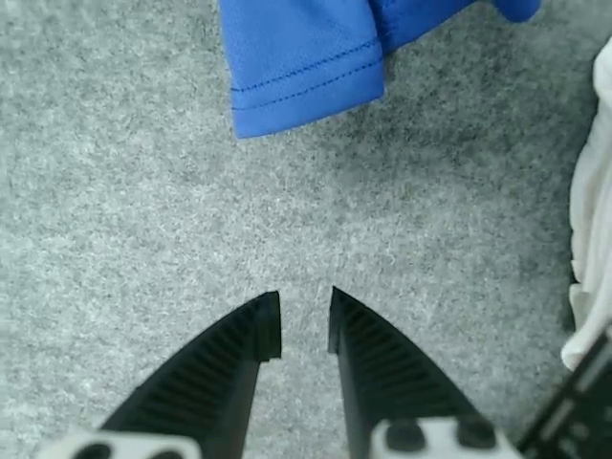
### Assess if the spot at pixel [305, 331] is at a larger distance from the camera than the spot at pixel [203, 77]. Write 1 for yes and 0 for no.
1

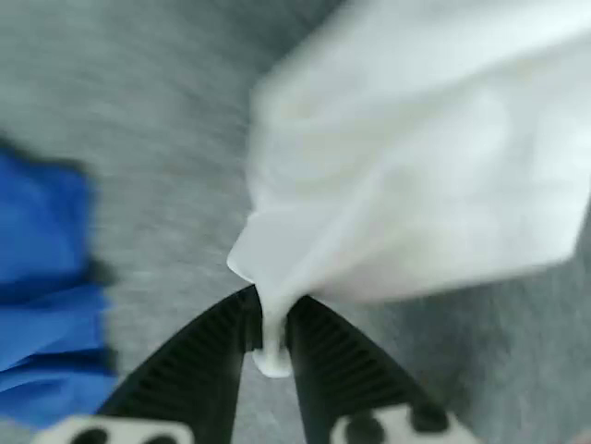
### Assess if the spot at pixel [286, 413] is at a larger distance from the camera than the spot at pixel [82, 65]. Write 1 for yes and 0 for no.
1

